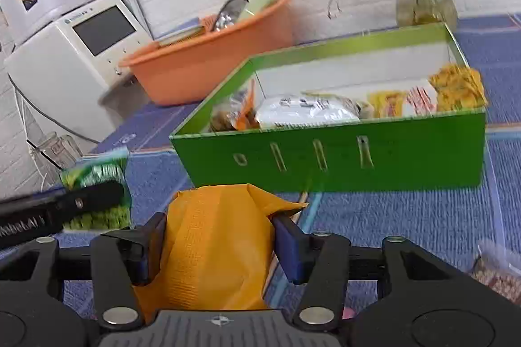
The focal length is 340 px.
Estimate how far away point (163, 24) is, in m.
0.836
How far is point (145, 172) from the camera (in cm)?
43.9
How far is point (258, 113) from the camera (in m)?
0.264
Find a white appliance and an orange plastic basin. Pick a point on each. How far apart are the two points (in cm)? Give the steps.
White appliance: pixel (68, 73), depth ~ 74.5 cm
Orange plastic basin: pixel (178, 73), depth ~ 55.5 cm
Difference in the image plane ~ 30.4 cm
Depth difference = 74.5 - 55.5 = 19.0 cm
Distance = sqrt(difference in the image plane**2 + depth difference**2) = sqrt(30.4**2 + 19.0**2) = 35.8 cm
